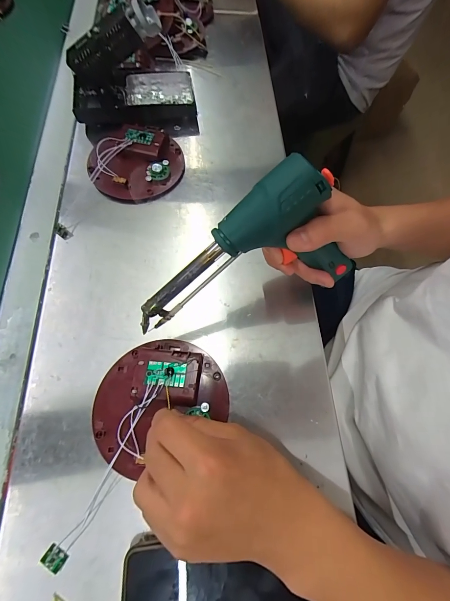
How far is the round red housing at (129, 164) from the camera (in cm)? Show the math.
Endpoints: (87, 164), (185, 164)
True size ≈ 12.8 cm
Apparent size = 185 - 87 = 98 px
Focal length ≈ 290 px
Distance from the camera = focal length · true size / apparent size = 290 · 12.8 / 98 = 37.9 cm
